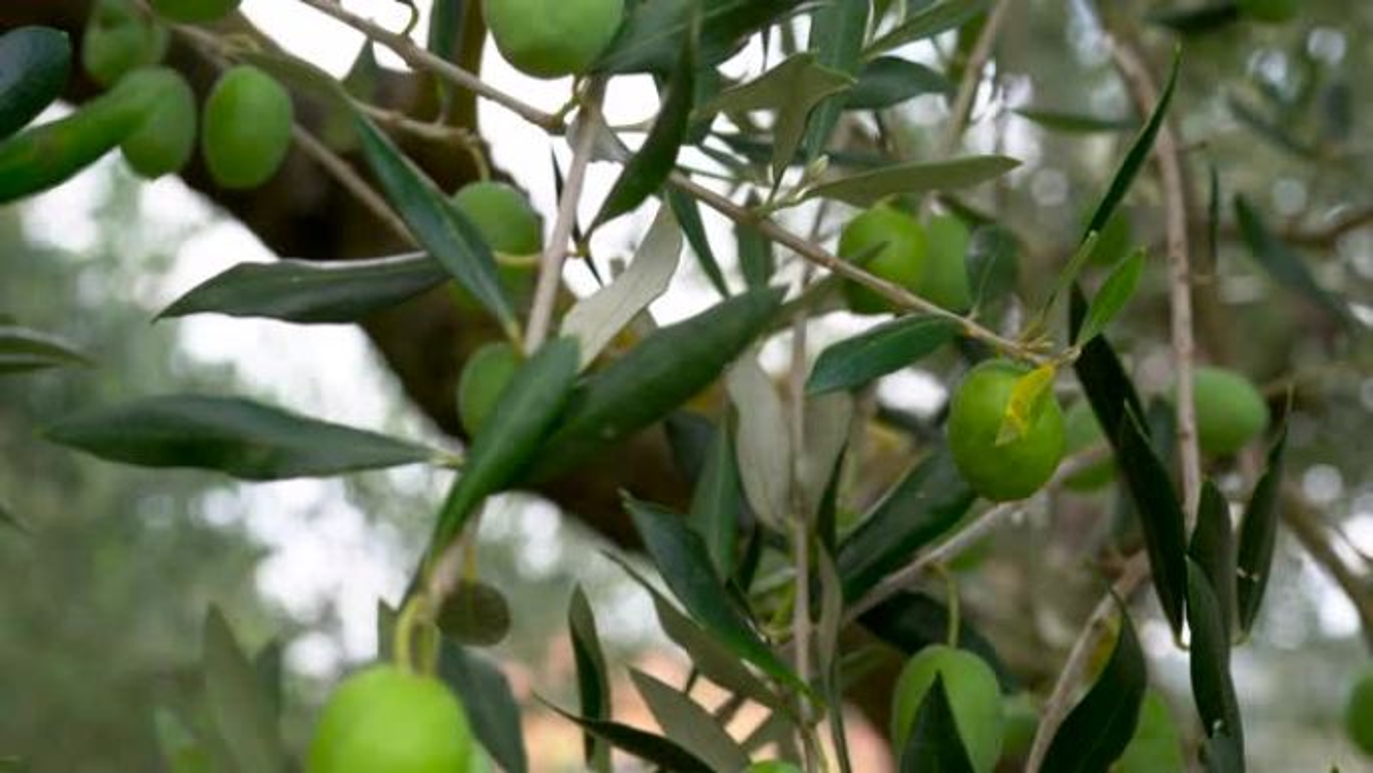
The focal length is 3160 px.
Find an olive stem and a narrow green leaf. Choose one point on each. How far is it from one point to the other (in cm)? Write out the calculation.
Olive stem: pixel (1175, 268), depth ≈ 62.9 cm
Narrow green leaf: pixel (227, 440), depth ≈ 45.8 cm
Offset in the image plane ≈ 16.7 cm
Depth offset = 62.9 − 45.8 = 17.1 cm
Straight-line distance = √(offset in the image plane² + depth offset²) = √(16.7² + 17.1²) = 23.9 cm
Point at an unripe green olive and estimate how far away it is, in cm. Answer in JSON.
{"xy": [986, 428], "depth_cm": 49.3}
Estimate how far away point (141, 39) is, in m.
0.631
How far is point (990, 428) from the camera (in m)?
0.492
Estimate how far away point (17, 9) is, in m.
0.774
